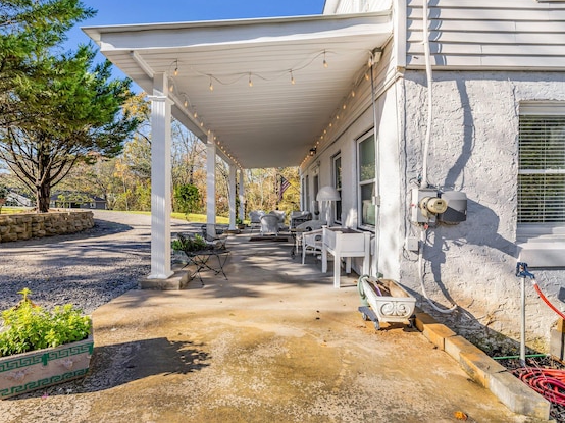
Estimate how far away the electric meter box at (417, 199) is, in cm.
315.6
